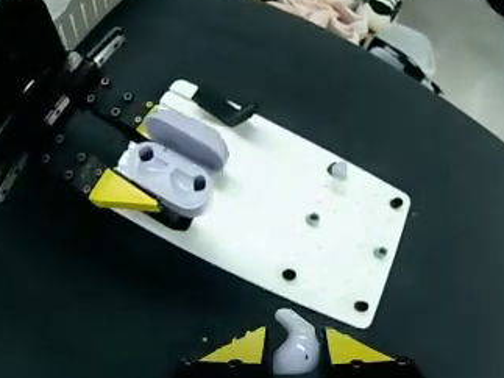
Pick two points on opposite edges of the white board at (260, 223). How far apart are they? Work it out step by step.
Actual span ≈ 15.6 cm
Endpoints: (237, 274), (301, 138)
Apparent span = √((301 − 237)² + (274 − 138)²) = 150 px
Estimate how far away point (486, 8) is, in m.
2.02
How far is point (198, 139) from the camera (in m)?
0.16
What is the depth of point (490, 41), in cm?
186.4
